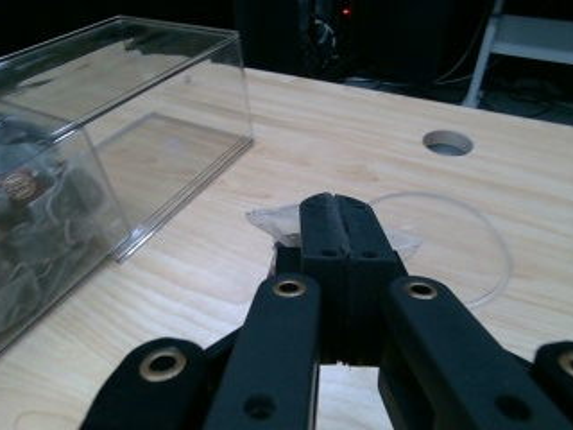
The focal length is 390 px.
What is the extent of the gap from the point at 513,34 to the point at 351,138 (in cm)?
154.8

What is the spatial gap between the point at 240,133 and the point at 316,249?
315 millimetres

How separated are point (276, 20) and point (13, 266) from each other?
1.436 m

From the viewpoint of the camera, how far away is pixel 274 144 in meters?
0.409

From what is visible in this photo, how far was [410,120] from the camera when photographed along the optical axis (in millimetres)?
429

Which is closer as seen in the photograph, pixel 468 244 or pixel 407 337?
pixel 407 337

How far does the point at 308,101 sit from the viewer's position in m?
0.477

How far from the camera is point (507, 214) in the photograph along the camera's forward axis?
312 millimetres

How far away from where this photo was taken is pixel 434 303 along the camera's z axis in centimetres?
6.9

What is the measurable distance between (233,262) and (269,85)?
1.006 feet

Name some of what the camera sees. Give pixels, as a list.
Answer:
- flimsy clear bag (280, 221)

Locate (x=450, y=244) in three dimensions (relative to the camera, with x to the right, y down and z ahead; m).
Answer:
(0.125, 0.023, 0.292)

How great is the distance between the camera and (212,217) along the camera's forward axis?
330 millimetres

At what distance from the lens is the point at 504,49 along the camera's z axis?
1.510 m

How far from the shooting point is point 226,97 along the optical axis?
1.145 feet

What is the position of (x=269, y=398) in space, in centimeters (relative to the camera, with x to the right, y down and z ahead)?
(-0.2, 2.3, 5.0)

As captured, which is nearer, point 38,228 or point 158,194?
point 38,228

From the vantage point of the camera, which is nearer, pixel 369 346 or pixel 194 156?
pixel 369 346
